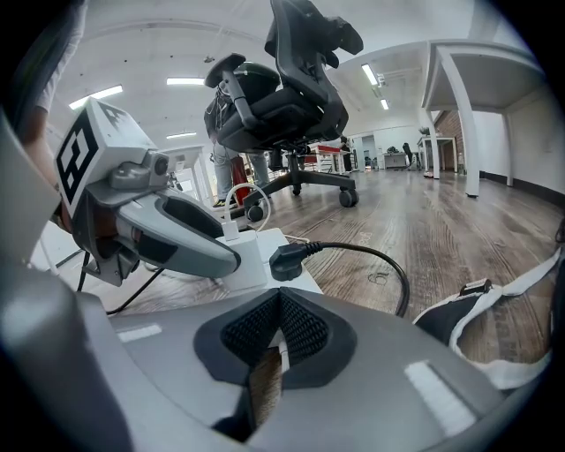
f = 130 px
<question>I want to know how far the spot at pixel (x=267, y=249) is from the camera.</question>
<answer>0.204 m.</answer>
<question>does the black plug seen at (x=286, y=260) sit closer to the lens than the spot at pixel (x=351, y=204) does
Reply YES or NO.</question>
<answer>YES.</answer>
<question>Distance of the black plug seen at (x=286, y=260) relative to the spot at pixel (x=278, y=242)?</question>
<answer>0.094 m.</answer>
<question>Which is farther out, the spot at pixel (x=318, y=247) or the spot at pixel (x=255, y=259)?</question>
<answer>The spot at pixel (x=318, y=247).</answer>
